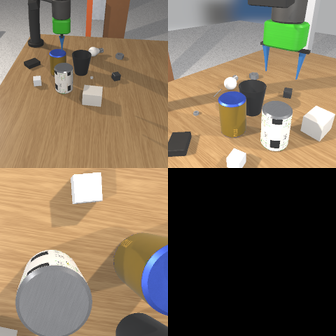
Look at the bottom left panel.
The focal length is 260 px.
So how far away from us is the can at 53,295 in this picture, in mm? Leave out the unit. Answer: 239
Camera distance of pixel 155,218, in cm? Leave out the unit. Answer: 35.7
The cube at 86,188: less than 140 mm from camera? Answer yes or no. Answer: No.
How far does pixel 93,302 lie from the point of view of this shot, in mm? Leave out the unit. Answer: 362
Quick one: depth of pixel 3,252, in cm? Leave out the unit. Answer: 33.3
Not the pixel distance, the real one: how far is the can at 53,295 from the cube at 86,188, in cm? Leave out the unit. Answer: 13.6
